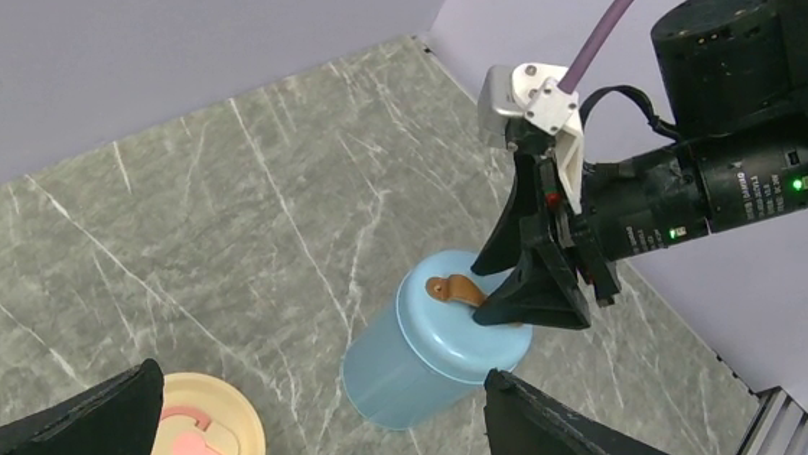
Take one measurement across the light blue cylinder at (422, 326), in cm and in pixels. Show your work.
True span ~ 9.6 cm
Opposite edges: (399, 289), (464, 395)
Apparent span = sqrt((464 - 399)**2 + (395 - 289)**2) = 124 px
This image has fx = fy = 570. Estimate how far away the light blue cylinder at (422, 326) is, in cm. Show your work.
Distance from the camera = focal length * true span / apparent span = 570 * 9.6 / 124 = 44.1 cm
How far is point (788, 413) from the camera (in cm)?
73.7
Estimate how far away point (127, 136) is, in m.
0.588
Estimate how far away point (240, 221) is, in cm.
58.8
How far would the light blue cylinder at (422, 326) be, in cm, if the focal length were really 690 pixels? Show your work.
Distance from the camera = focal length * true span / apparent span = 690 * 9.6 / 124 = 53.4 cm
